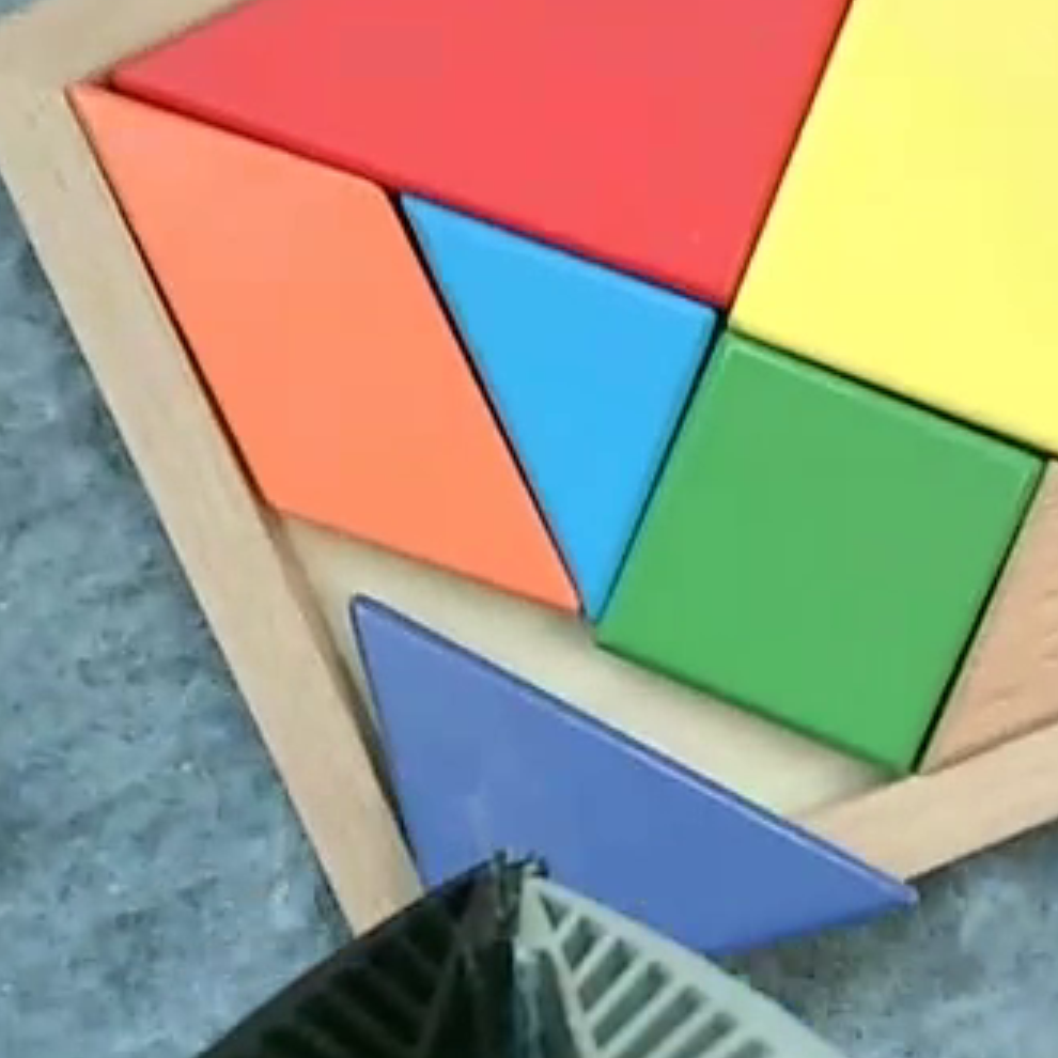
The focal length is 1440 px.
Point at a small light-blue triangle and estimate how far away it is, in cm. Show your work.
Pixel: (581, 376)
Opposite edges: (496, 408), (709, 311)
Size in pixels = sqrt((709 - 496)^2 + (408 - 311)^2) = 234 px
Actual size: about 2.4 cm
Distance from the camera = focal length * actual size / size in pixels = 1440 * 2.4 / 234 = 14.8 cm
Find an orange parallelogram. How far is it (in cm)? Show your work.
Pixel: (325, 341)
Opposite edges: (217, 403), (434, 298)
Size in pixels = sqrt((434 - 217)^2 + (403 - 298)^2) = 241 px
Actual size: about 2.5 cm
Distance from the camera = focal length * actual size / size in pixels = 1440 * 2.5 / 241 = 14.9 cm
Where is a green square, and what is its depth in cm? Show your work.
Pixel: (819, 553)
Opposite edges: (657, 484), (975, 621)
Size in pixels = sqrt((975 - 657)^2 + (621 - 484)^2) = 346 px
Actual size: about 3.5 cm
Distance from the camera = focal length * actual size / size in pixels = 1440 * 3.5 / 346 = 14.6 cm
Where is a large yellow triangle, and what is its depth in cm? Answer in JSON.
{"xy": [1043, 213], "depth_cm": 14.4}
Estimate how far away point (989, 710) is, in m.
0.148
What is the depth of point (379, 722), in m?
0.157
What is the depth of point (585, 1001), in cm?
11.0
